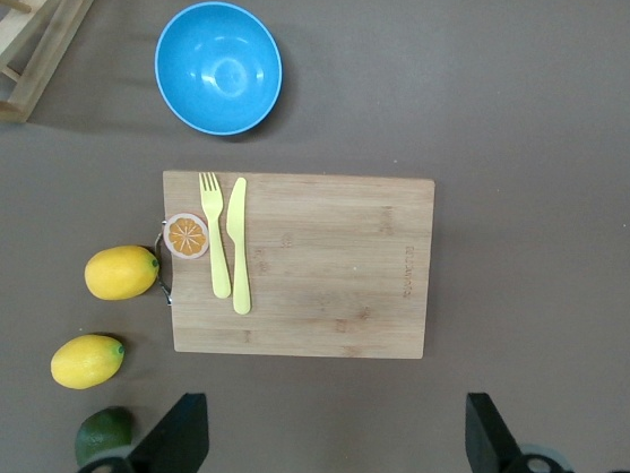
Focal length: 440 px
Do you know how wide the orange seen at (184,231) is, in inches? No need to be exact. 2 inches.
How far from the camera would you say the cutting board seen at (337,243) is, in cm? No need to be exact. 55 centimeters.
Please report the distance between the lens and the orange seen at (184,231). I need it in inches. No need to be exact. 21 inches.
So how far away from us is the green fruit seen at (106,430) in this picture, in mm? 560 millimeters.
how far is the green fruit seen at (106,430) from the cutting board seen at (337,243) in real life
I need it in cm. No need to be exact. 38 centimeters.
